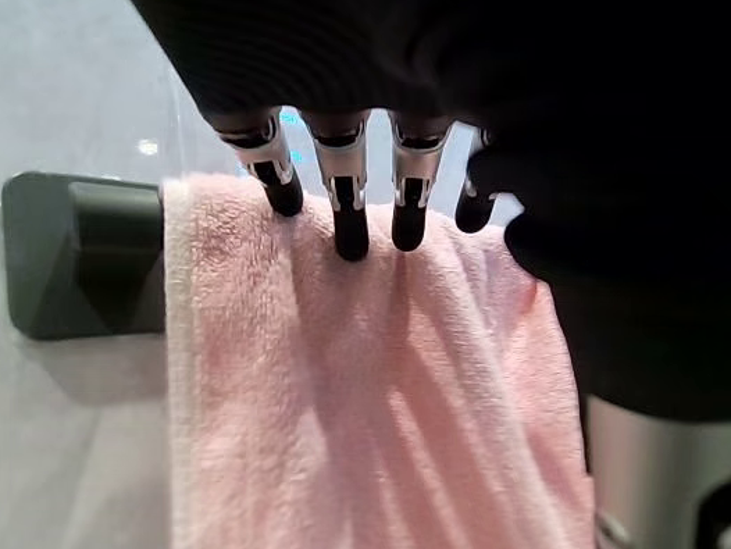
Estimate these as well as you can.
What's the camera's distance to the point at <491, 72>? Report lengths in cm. approximately 6.0 cm
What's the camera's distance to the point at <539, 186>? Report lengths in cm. approximately 6.3 cm
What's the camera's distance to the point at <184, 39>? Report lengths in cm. approximately 8.2 cm
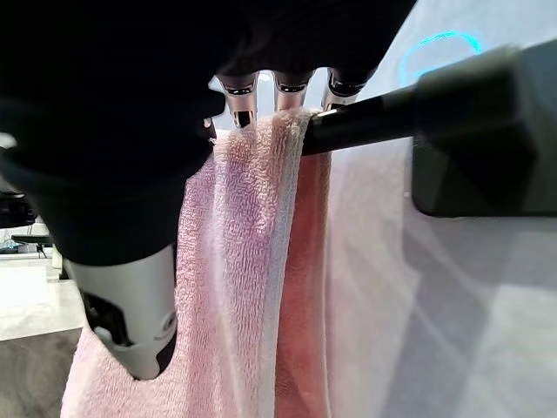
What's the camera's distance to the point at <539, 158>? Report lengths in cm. approximately 11.1 cm
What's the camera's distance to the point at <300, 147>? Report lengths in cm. approximately 11.9 cm
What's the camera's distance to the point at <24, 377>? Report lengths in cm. approximately 37.3 cm
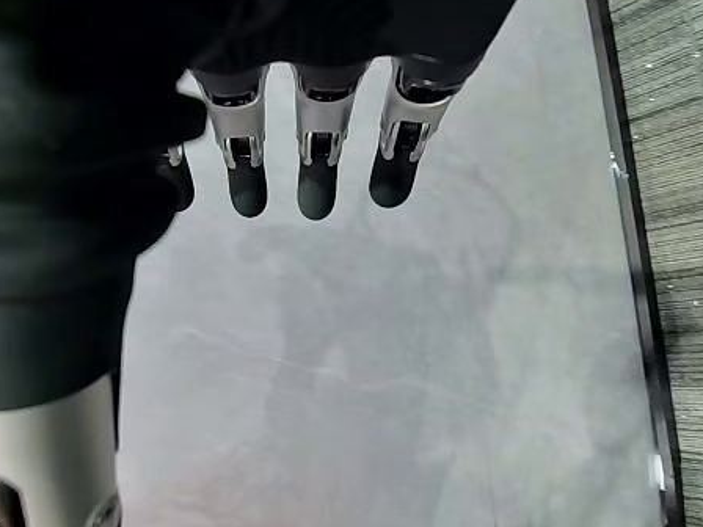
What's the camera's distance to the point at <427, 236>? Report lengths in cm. approximately 39.7 cm
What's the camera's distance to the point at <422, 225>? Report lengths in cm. approximately 39.6 cm
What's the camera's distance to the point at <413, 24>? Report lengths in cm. approximately 8.5 cm
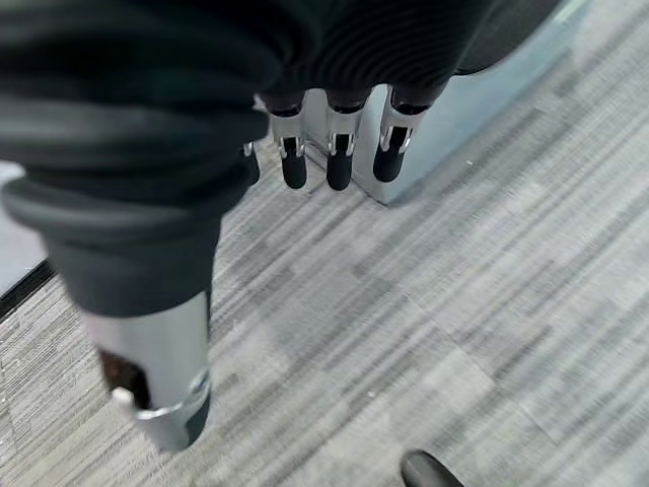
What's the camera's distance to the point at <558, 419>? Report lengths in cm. approximately 54.4 cm
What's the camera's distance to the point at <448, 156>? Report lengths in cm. approximately 74.8 cm
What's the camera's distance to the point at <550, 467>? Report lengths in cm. approximately 52.8 cm
